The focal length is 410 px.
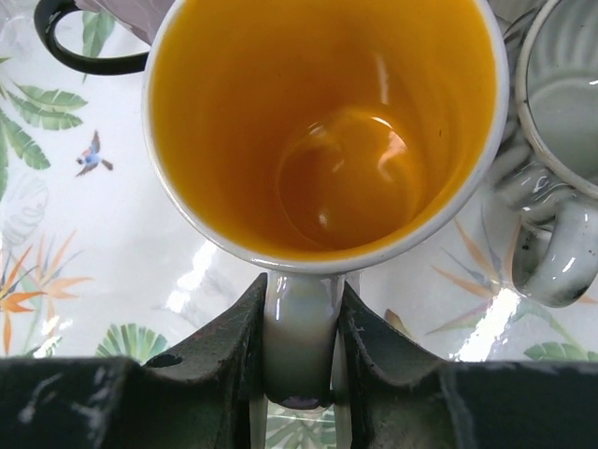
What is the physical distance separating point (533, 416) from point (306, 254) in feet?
0.214

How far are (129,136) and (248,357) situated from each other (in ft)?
0.748

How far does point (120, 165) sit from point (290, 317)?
8.32 inches

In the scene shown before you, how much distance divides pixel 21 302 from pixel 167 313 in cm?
12.3

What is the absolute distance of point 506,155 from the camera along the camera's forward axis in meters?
0.146

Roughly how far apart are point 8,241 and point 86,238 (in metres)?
0.072

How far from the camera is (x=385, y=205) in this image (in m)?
0.144

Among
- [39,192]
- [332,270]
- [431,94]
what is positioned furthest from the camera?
[39,192]

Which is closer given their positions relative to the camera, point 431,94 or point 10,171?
point 431,94

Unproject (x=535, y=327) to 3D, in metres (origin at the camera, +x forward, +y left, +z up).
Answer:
(0.195, -0.118, -0.051)

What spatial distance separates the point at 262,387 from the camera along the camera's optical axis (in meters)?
0.109

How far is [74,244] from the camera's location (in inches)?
11.04

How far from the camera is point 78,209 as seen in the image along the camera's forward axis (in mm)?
281

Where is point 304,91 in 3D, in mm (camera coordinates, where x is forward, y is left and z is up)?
(143, -2, 47)

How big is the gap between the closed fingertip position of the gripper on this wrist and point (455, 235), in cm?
10.1

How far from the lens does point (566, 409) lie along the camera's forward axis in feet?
0.101

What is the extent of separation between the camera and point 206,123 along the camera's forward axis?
11.9 centimetres

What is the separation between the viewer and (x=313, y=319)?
10.7cm

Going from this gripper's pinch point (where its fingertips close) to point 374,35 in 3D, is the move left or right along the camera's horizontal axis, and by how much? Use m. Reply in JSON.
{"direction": "right", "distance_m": 0.022}

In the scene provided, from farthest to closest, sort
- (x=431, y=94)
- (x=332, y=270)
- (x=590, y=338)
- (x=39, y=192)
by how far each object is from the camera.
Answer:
(x=39, y=192) > (x=590, y=338) > (x=431, y=94) > (x=332, y=270)

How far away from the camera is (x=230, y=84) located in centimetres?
12.4

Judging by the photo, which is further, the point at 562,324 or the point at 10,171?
the point at 10,171

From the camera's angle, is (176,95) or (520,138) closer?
(176,95)

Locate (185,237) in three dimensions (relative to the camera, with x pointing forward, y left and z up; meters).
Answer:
(0.254, 0.070, -0.008)

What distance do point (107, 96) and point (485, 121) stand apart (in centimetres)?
26.3

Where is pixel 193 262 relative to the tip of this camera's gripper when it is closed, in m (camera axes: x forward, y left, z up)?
(0.102, 0.066, -0.002)

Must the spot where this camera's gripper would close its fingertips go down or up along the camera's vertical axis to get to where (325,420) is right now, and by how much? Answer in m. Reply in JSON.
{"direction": "down", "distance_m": 0.086}
